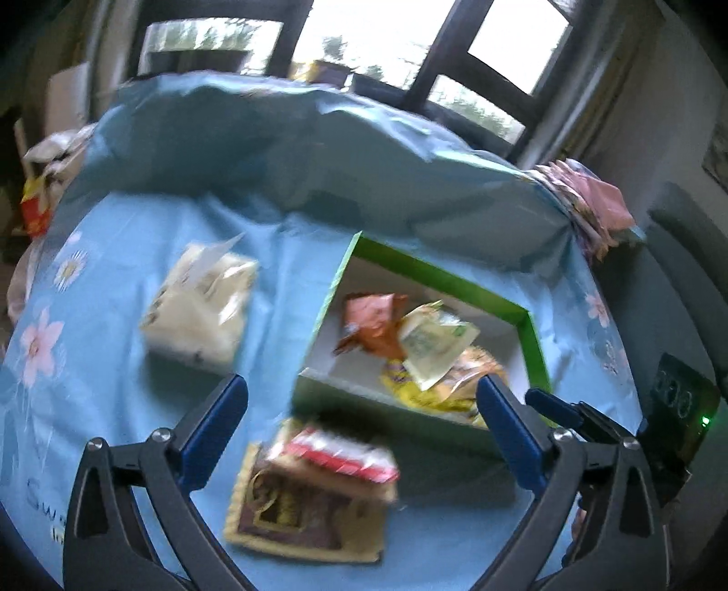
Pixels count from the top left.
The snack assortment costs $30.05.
Camera distance of the cream tissue pack at <200, 309>? A rough figure will do.
20 centimetres
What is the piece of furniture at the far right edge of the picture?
It looks like a dark grey sofa.
How far off is the red-and-white packet at <337, 455> from whoever took this picture? A rough figure will do.
16 centimetres
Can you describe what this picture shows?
A dark gripper is held over a bed or table covered with a blue floral sheet, where an open box of snack packets and several other packages lie near a window.
In this picture, how far from the camera is the brown-and-gold packet at <296, 509>? A rough figure will do.
16 centimetres
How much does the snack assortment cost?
The snack assortment costs $30.05.
